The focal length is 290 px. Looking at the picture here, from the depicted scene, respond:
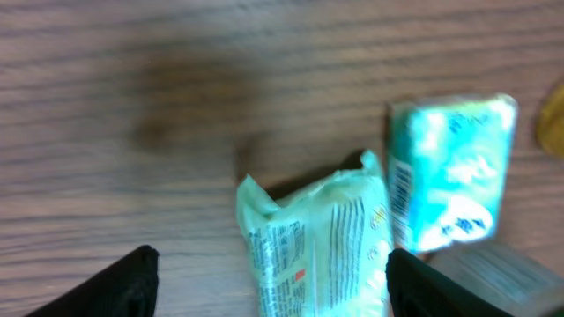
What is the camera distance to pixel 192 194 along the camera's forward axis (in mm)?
138

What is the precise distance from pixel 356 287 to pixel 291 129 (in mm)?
88

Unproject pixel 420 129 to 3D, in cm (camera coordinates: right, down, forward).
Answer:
(6.3, -1.3, 12.7)

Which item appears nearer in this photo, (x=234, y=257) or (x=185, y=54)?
(x=185, y=54)

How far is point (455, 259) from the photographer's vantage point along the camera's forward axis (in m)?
0.166

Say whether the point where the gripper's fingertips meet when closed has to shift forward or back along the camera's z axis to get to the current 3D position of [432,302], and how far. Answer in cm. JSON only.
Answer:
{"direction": "back", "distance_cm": 2.6}

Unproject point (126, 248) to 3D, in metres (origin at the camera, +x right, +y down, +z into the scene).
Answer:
(-0.075, 0.045, 0.138)

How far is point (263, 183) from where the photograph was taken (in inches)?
5.64

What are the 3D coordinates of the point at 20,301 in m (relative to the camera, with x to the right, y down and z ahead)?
(-0.123, 0.069, 0.135)

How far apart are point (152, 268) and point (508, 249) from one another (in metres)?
0.189

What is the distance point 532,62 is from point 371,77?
97 millimetres

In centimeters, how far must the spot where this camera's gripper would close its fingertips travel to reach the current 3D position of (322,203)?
4.2

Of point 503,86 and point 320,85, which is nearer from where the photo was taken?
point 320,85

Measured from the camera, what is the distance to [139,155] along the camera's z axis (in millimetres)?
127

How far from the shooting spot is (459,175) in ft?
0.444

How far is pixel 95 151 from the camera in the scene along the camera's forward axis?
123 millimetres

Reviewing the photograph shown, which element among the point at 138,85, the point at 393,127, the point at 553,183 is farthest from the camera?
the point at 553,183

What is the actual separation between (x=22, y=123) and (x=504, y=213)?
26.5cm

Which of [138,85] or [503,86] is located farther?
[503,86]

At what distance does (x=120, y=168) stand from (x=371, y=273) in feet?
0.434

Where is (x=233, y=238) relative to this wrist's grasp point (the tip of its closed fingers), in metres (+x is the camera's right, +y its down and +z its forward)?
(-0.024, 0.007, 0.054)

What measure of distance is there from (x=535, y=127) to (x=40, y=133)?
0.843 feet

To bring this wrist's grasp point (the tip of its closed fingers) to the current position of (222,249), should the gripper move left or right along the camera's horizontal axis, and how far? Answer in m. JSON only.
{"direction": "left", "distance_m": 0.030}

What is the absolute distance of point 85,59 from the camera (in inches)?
4.43

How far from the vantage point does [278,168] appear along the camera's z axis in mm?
143

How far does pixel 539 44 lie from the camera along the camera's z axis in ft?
0.503

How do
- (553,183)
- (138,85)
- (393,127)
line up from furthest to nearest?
(553,183), (393,127), (138,85)
